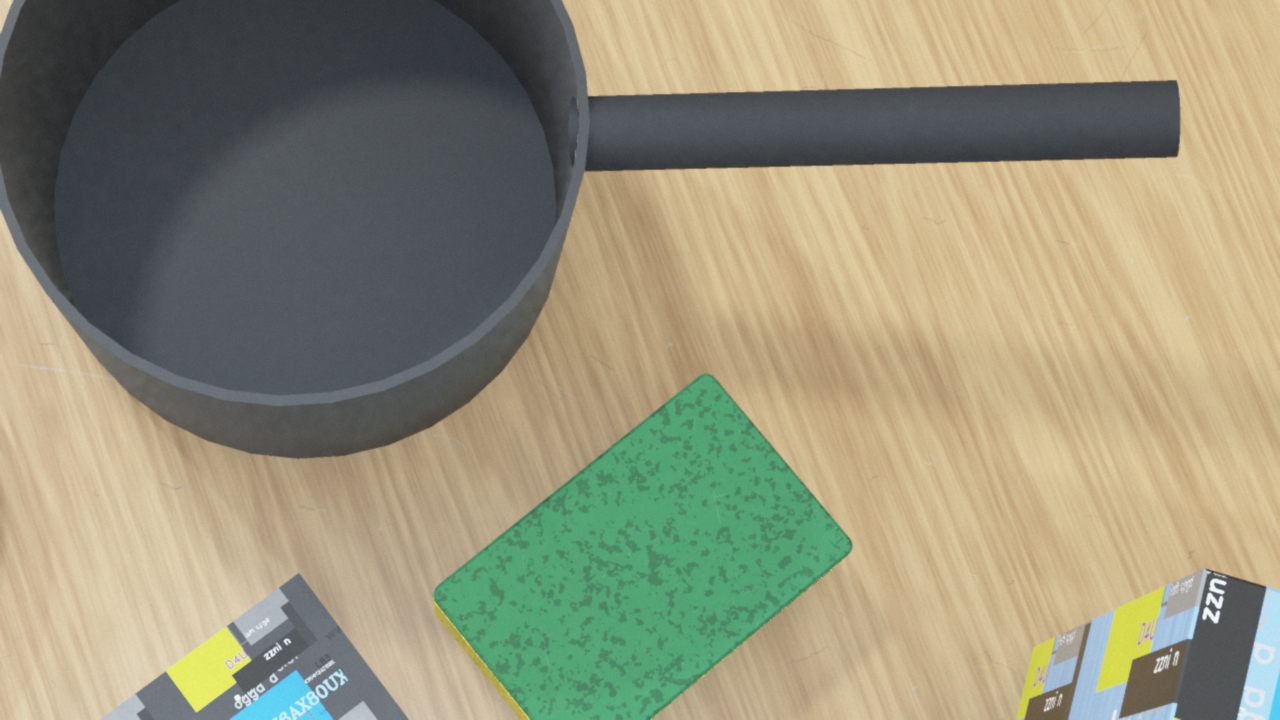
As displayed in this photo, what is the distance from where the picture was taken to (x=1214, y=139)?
0.831 m

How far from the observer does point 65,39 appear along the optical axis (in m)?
0.758

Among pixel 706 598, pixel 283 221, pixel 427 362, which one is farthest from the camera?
pixel 283 221

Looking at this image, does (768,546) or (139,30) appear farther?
(139,30)

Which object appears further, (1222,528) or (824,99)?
(1222,528)

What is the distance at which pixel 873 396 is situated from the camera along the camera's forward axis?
803 millimetres

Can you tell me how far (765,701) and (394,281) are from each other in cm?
17.6

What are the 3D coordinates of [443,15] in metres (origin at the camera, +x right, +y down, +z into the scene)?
(-0.064, -0.112, 0.815)

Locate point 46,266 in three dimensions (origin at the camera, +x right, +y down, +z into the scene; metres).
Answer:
(-0.174, -0.027, 0.732)

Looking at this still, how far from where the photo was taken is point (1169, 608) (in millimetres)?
634

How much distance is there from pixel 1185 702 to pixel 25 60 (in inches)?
14.77

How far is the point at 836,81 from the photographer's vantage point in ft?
2.706

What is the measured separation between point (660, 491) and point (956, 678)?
0.116 meters

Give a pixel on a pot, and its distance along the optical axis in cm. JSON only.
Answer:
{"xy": [393, 188], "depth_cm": 80.1}

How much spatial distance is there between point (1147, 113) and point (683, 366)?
17.8 cm

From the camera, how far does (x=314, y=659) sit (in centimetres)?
73.6

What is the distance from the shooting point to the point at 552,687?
29.01 inches

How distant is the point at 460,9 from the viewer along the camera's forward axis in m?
0.808
